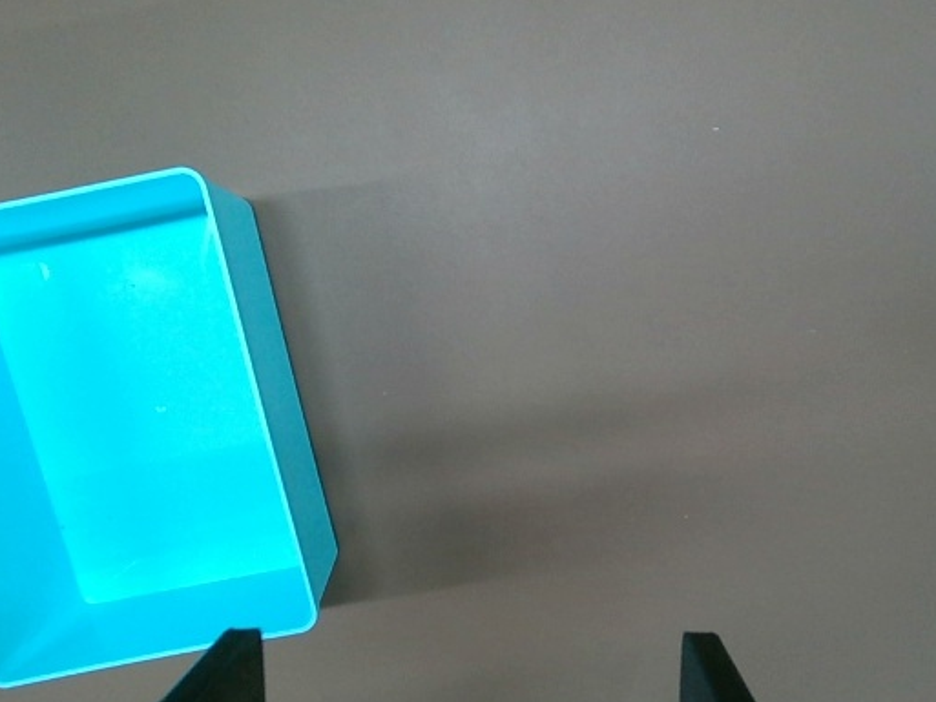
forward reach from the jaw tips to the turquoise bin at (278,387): 34.4 centimetres
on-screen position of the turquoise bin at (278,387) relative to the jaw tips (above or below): above
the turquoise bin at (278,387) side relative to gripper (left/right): left
